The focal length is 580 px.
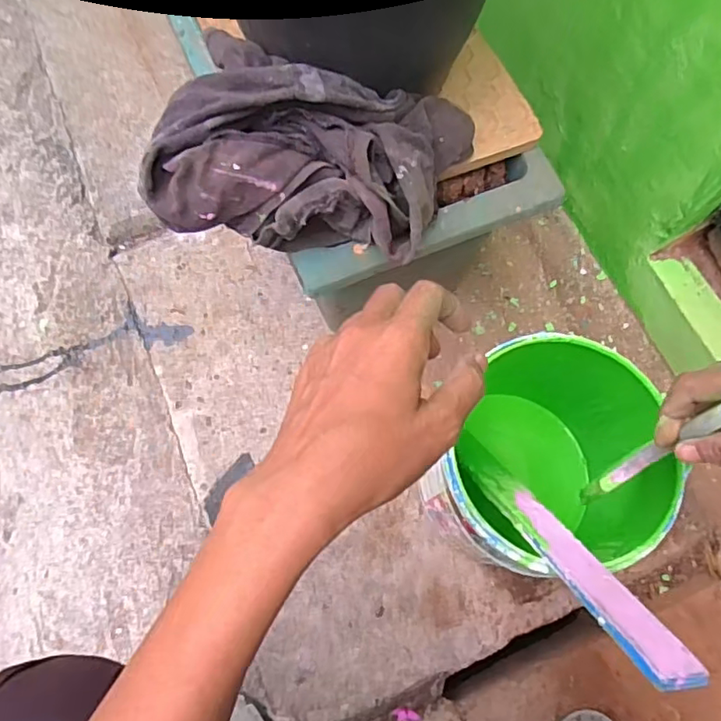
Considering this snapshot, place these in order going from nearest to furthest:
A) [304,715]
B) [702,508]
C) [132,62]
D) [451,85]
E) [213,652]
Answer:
[213,652], [451,85], [304,715], [702,508], [132,62]

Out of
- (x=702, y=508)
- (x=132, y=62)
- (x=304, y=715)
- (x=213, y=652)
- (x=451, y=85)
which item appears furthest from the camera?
(x=132, y=62)

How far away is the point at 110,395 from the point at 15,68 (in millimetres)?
535

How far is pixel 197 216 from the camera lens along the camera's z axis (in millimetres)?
389

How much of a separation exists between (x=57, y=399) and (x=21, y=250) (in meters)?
0.220

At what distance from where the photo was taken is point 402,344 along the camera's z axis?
0.256m

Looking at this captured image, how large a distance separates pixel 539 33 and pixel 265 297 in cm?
42.5

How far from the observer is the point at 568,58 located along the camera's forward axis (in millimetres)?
614

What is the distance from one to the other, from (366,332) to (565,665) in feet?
1.583

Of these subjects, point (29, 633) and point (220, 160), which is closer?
point (220, 160)

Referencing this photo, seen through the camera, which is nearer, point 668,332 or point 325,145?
point 325,145

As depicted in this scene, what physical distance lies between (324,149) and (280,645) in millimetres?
465

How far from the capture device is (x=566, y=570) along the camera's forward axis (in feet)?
1.281

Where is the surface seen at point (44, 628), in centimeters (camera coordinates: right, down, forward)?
(-34.4, 29.3, 62.9)

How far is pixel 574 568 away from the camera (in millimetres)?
393

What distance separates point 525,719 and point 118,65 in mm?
954

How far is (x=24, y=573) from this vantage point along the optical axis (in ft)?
2.115

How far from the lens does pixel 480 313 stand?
68.7 centimetres

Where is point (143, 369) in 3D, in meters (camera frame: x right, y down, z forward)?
(-0.251, 0.010, 0.669)

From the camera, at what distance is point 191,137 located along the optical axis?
0.368m

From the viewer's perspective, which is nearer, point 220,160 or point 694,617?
point 220,160

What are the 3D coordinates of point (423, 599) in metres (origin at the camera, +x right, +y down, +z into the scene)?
(0.063, 0.242, 0.584)

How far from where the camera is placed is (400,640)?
0.572m
